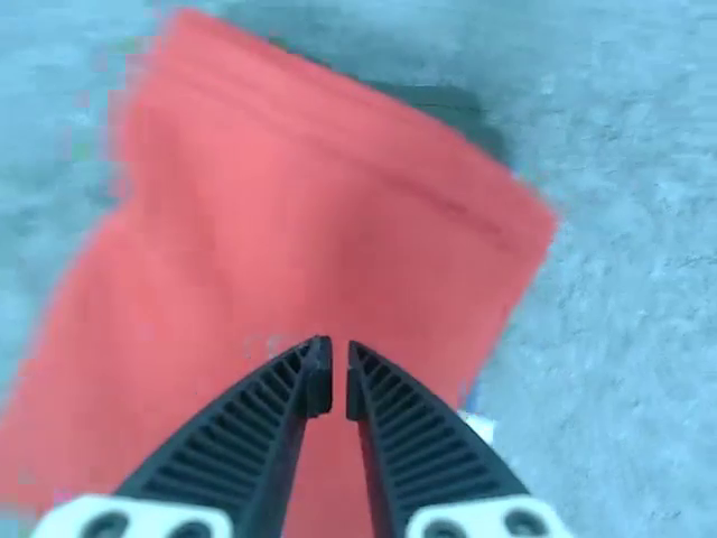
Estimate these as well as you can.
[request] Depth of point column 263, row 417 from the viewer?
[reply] approx. 102 mm
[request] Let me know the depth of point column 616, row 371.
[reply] approx. 291 mm
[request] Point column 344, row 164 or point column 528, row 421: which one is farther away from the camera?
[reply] point column 528, row 421
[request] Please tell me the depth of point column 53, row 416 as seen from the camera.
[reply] approx. 223 mm
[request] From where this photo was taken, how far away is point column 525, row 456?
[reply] approx. 282 mm
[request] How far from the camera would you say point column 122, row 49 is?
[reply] approx. 234 mm
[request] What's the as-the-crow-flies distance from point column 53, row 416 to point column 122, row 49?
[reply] approx. 168 mm
